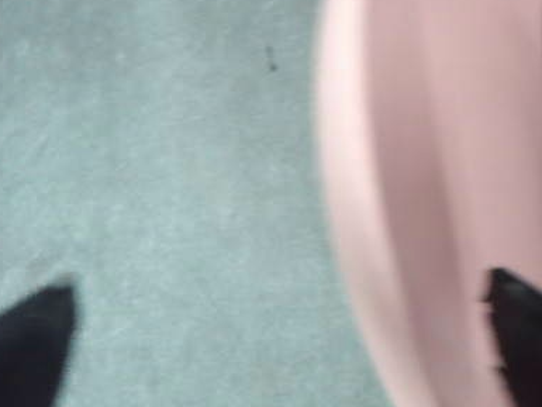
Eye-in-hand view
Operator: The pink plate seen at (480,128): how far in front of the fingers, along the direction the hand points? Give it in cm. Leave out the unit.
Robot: 10.3
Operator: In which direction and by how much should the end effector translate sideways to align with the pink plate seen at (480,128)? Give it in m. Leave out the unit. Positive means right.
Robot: +0.067
